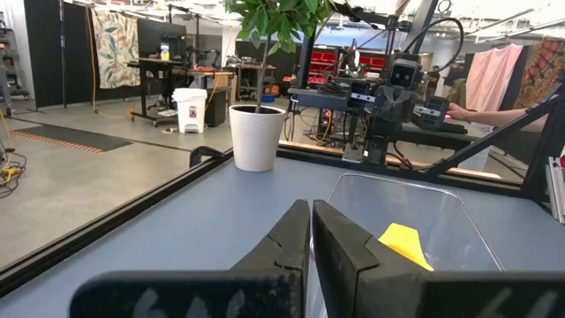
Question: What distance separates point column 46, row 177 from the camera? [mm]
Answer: 2485 mm.

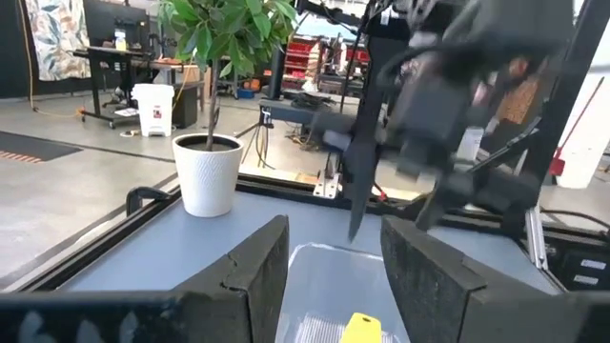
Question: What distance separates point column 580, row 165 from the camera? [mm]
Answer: 3638 mm.

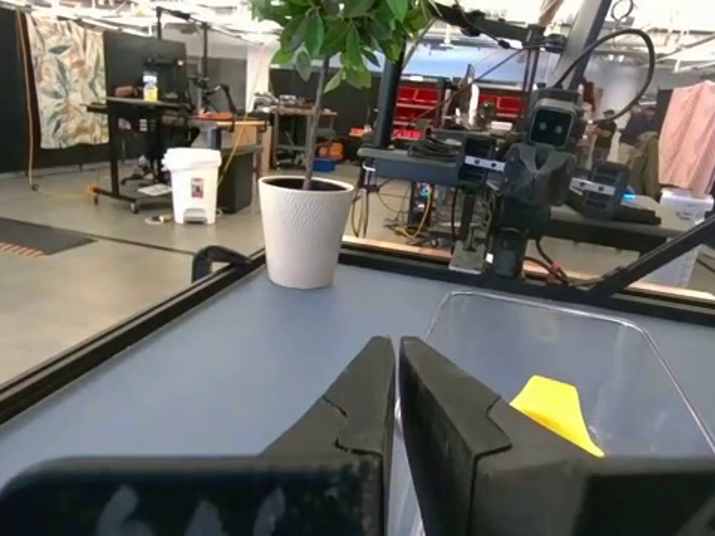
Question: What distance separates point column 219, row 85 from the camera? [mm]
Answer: 4952 mm.

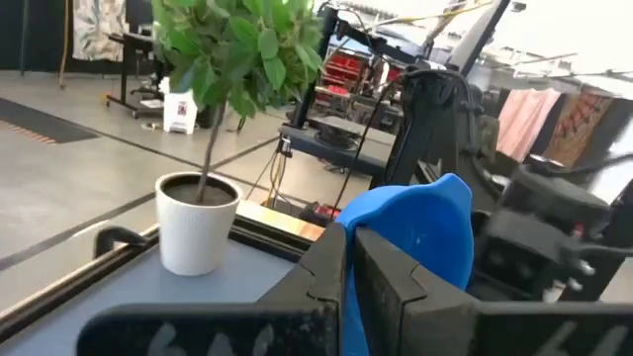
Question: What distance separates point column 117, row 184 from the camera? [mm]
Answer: 2459 mm.

